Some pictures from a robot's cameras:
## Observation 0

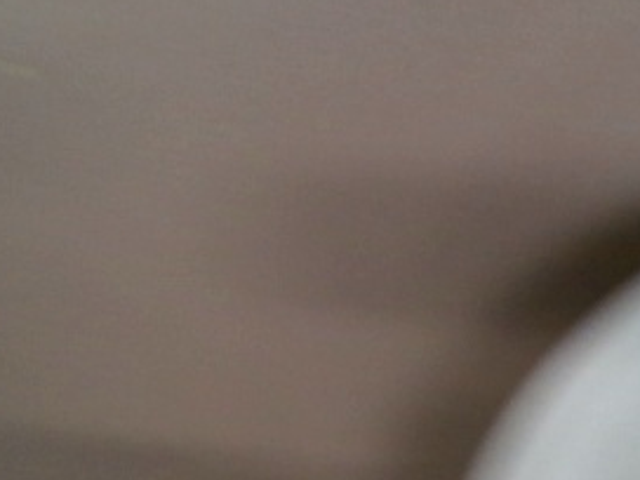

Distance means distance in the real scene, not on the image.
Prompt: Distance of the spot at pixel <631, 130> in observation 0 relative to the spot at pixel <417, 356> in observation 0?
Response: 68 millimeters

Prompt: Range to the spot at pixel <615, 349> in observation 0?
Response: 184 millimeters

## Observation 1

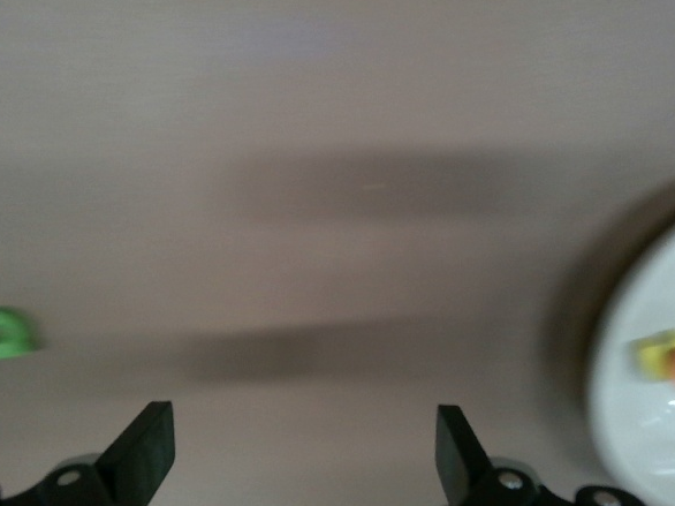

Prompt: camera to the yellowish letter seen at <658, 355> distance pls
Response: 229 millimeters

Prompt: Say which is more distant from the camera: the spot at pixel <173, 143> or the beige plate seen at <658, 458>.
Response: The beige plate seen at <658, 458>

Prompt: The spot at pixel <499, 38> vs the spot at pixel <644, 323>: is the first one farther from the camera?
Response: Nope

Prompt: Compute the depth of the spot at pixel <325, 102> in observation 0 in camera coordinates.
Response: 194 millimeters

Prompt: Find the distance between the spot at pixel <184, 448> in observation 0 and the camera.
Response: 213 millimeters

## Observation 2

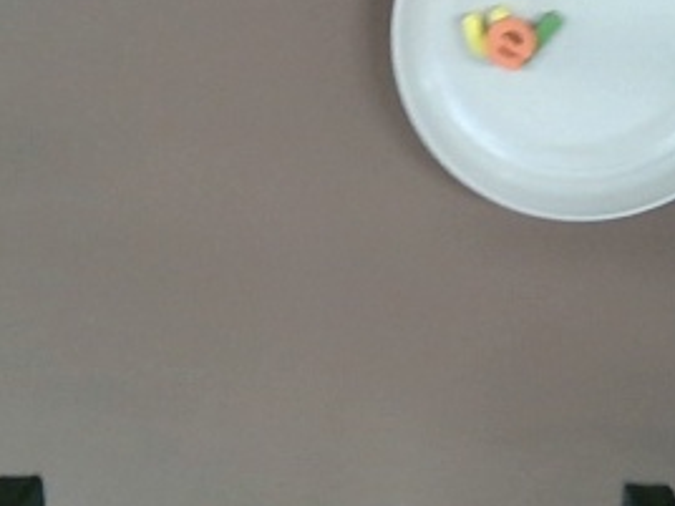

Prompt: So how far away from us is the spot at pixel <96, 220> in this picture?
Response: 570 millimeters

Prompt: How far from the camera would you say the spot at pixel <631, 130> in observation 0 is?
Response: 190 millimeters

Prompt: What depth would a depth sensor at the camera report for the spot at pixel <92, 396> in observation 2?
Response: 622 millimeters

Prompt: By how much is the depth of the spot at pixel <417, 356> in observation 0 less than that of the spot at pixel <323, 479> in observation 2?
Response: 428 millimeters

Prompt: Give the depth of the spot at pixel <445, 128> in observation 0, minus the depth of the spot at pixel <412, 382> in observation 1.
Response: -43 millimeters

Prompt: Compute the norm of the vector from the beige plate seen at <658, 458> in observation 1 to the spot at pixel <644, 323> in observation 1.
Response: 88 millimeters

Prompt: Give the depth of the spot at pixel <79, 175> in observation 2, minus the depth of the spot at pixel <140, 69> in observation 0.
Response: 362 millimeters

